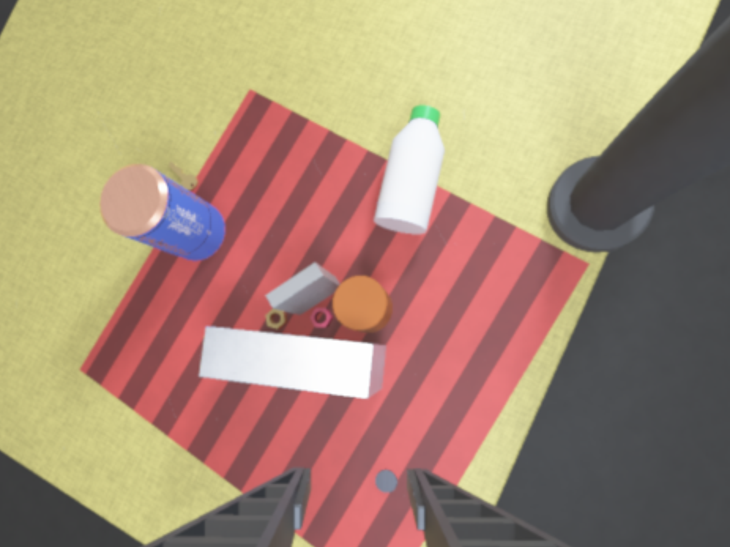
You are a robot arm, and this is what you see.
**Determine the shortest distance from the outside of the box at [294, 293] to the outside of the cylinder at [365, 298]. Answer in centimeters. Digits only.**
1

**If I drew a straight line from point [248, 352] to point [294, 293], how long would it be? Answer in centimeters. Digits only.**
6

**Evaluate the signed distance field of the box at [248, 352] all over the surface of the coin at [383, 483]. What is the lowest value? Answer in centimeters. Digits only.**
8

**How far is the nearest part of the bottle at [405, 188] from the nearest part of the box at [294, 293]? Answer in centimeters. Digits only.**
7

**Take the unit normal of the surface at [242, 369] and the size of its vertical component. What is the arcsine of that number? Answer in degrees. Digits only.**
90

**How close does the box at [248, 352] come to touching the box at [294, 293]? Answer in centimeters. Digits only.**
2

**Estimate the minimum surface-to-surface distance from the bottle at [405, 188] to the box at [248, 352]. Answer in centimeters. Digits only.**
12

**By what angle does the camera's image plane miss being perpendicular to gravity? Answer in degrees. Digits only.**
13

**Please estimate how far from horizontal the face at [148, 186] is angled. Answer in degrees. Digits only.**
1

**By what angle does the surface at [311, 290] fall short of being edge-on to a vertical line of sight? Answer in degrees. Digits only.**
1

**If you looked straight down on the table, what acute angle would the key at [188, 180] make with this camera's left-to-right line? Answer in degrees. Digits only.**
45

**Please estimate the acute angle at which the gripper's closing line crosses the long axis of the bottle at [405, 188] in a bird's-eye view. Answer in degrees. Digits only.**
77

